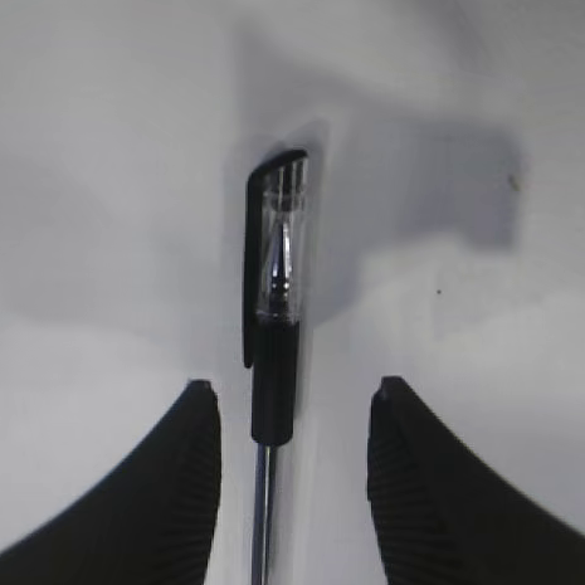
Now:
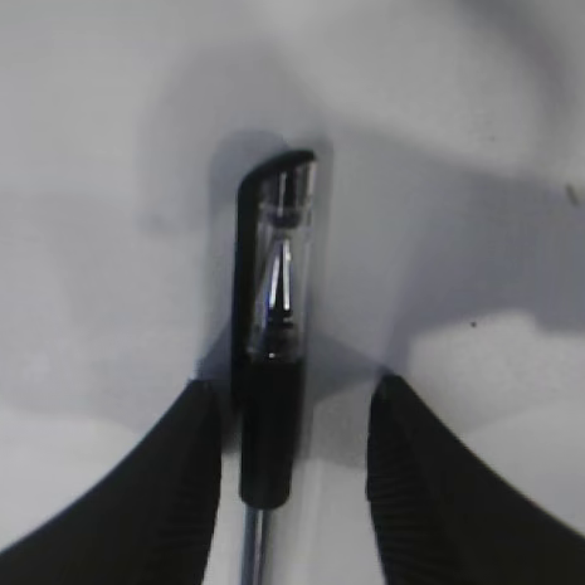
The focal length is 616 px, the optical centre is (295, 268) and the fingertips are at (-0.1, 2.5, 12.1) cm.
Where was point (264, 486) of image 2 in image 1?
[271, 426]
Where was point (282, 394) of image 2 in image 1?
[284, 349]
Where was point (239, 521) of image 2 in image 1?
[251, 460]
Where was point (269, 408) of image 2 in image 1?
[274, 360]
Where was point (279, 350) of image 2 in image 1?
[282, 311]
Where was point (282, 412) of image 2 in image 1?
[285, 363]
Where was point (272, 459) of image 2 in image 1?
[277, 404]
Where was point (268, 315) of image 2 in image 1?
[272, 282]
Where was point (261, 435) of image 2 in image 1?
[267, 384]
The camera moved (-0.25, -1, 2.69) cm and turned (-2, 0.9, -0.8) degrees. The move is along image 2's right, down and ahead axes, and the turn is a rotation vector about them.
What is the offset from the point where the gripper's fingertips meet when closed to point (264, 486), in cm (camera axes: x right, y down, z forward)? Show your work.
Same point in image 1: (271, 426)
Lens distortion: small
With the camera's turn undone = (271, 426) rotated by (2, -0.9, 0.8) degrees = (260, 403)
Shift in y = 403 - 486 = -83 px
Pixels from centre = 403 - 268 = 135 px
Depth = (focal length * move down - pixels from centre * move ahead) / shift = (616 * (-1) - 135 * 2.69) / (-83) = (-616 - 363.15) / (-83) = -979.15 / (-83) = 11.8 cm
Right of the camera = (x - centre x) * depth / focal length = (264 - 295) * 11.8 / 616 = -0.6 cm
Down from the camera = (y - centre y) * depth / focal length = (486 - 268) * 11.8 / 616 = 4.2 cm
Offset = (right, down, depth) - fingertips = (-0.6, 4.2, 11.8) - (-0.1, 2.5, 12.1) = (-0.5, 1.7, -0.3) cm
Between the fingers? maybe
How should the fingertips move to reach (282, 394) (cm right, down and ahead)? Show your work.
Same point in image 1: (284, 349)
Lens distortion: small
With the camera's turn undone = (284, 349) rotated by (2, -0.9, 0.8) degrees = (273, 327)
Shift in y = 327 - 394 = -67 px
Pixels from centre = 327 - 268 = 59 px
Depth = (focal length * move down - pixels from centre * move ahead) / shift = (616 * (-1) - 59 * 2.69) / (-67) = (-616 - 158.71) / (-67) = -774.71 / (-67) = 11.6 cm
Right of the camera = (x - centre x) * depth / focal length = (282 - 295) * 11.6 / 616 = -0.2 cm
Down from the camera = (y - centre y) * depth / focal length = (394 - 268) * 11.6 / 616 = 2.4 cm
Offset = (right, down, depth) - fingertips = (-0.2, 2.4, 11.6) - (-0.1, 2.5, 12.1) = (-0.1, -0.1, -0.5) cm
Between the fingers? yes
